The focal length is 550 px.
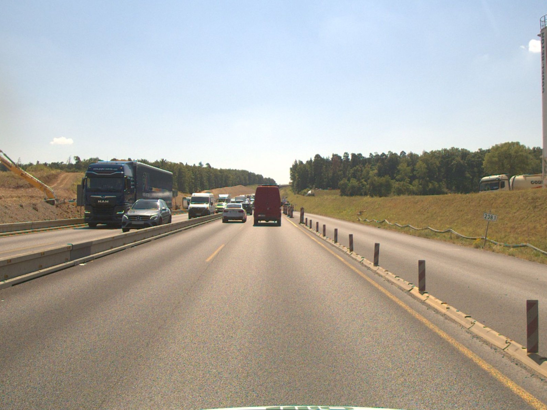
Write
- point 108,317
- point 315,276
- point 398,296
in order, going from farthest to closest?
point 315,276 > point 398,296 > point 108,317

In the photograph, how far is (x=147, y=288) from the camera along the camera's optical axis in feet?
32.3

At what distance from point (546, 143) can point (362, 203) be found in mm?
27620

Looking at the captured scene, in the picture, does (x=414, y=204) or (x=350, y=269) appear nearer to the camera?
(x=350, y=269)

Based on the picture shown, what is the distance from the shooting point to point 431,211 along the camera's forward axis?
139ft

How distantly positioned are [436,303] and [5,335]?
6.01m

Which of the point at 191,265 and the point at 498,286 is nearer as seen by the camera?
the point at 498,286

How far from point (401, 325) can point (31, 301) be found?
18.4 feet

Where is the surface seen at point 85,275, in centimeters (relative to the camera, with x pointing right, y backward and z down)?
(-394, -1164, 140)

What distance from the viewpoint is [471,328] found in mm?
6816

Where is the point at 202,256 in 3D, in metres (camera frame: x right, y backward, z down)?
(-2.04, -15.95, 1.40)

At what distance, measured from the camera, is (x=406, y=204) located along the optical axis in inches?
2080

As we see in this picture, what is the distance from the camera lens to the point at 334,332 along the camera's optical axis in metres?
6.65

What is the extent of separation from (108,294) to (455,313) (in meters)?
5.57

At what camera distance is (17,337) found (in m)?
6.30

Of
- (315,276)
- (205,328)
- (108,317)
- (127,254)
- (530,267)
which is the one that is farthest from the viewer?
(127,254)

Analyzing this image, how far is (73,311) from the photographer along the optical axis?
7853mm

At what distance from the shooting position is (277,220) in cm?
3926

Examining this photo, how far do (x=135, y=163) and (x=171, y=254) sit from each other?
69.4ft

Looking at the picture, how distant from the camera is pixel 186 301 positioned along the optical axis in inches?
340

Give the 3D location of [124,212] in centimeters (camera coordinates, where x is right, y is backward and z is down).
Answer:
(-903, -3364, 41)

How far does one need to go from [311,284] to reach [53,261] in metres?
5.72
